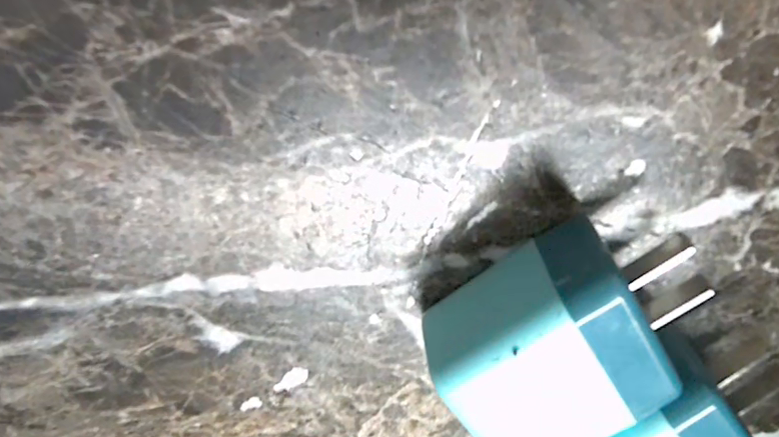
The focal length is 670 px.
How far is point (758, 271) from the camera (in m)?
0.172
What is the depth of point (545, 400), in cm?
14.1
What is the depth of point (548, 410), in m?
0.143
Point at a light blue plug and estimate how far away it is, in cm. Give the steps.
Position in the image: (552, 369)
Endpoints: (450, 408), (636, 300)
Size in the image = √((636 - 450)² + (408 - 300)²) = 215 px
Actual size ≈ 4.3 cm
Distance = focal length · actual size / size in the image = 670 · 4.3 / 215 = 13.4 cm
